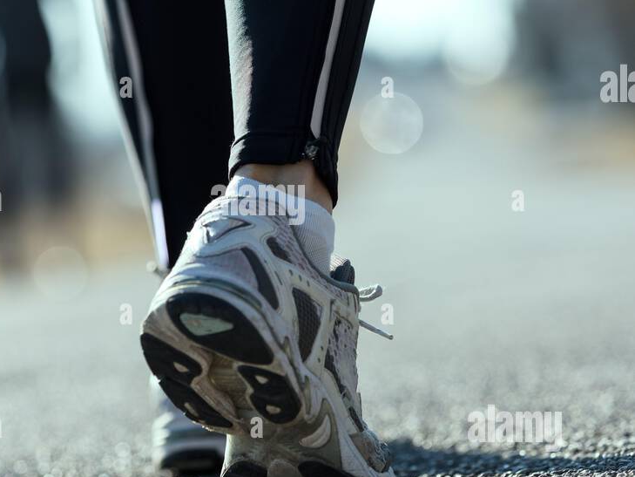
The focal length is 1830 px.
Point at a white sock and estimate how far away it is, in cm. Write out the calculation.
Position in the image: (296, 212)
Opposite edges: (235, 174), (333, 246)
Span in pixels = sqrt((333 - 235)**2 + (246 - 174)**2) = 122 px
Actual span ~ 8.0 cm
Distance = focal length * actual span / span in pixels = 1830 * 8.0 / 122 = 120.0 cm
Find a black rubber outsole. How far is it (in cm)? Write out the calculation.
Position in the image: (221, 344)
Opposite edges: (165, 307), (295, 419)
Span in pixels = sqrt((295 - 165)**2 + (419 - 307)**2) = 172 px
Actual span ~ 10.8 cm
Distance = focal length * actual span / span in pixels = 1830 * 10.8 / 172 = 114.9 cm
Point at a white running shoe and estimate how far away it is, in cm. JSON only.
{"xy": [267, 364], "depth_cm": 115.3}
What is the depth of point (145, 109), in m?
1.564
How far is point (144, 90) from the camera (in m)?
1.562
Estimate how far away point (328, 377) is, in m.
1.216
